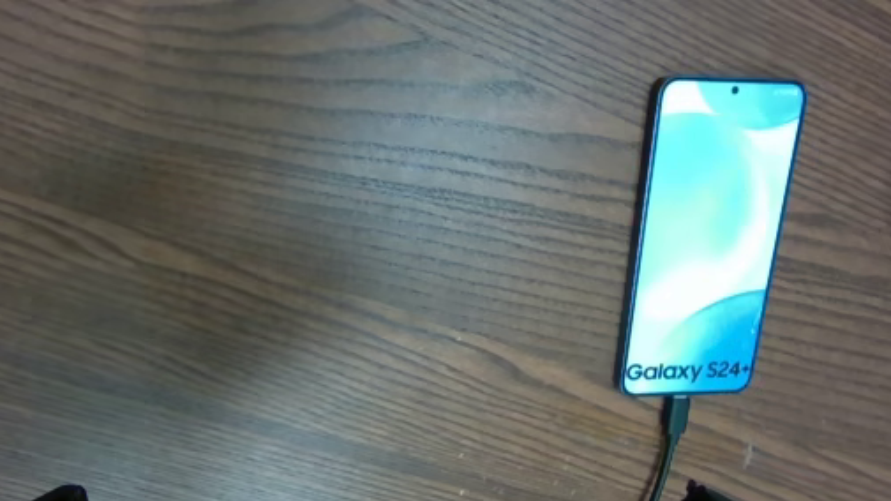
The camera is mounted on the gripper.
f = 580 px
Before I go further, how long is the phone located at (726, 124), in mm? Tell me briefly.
The overall length of the phone located at (726, 124) works out to 156 mm.
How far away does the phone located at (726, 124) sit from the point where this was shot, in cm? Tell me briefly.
The phone located at (726, 124) lies at roughly 26.9 cm from the camera.
